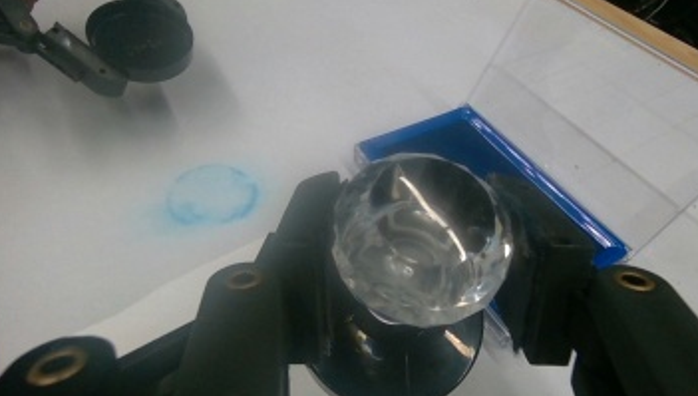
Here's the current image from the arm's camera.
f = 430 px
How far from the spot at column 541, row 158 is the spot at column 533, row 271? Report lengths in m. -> It's about 0.225 m.
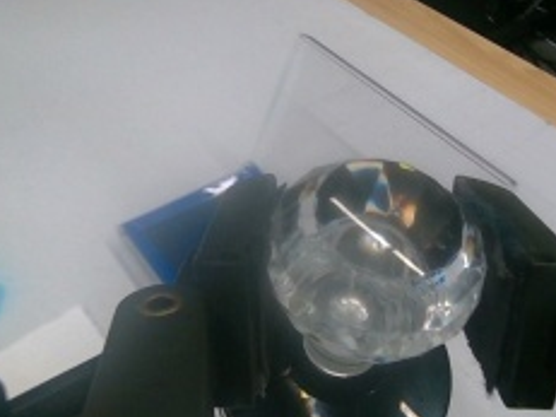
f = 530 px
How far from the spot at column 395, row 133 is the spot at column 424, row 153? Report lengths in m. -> It's about 0.018 m.
